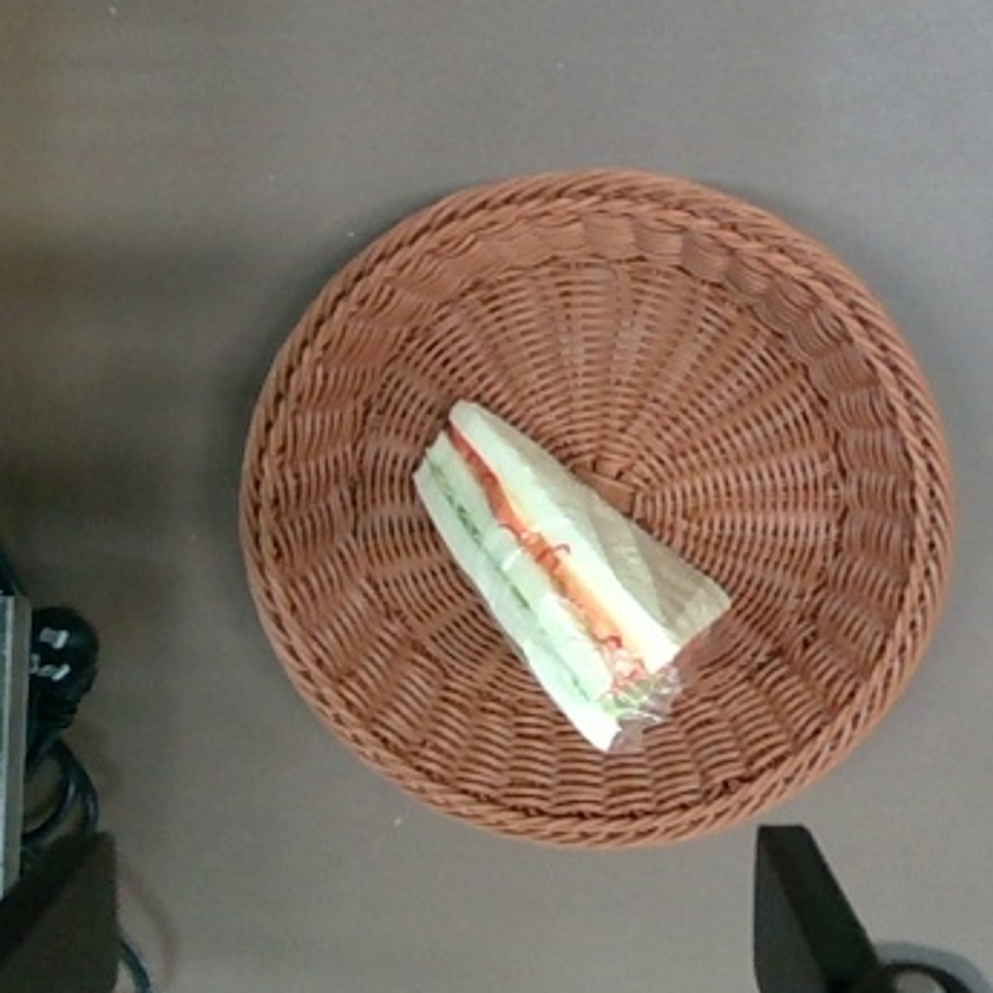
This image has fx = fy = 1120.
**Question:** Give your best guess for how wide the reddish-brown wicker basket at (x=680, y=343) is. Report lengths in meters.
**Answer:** 0.288 meters

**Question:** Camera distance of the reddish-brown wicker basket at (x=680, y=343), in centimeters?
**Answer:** 48.0 centimeters

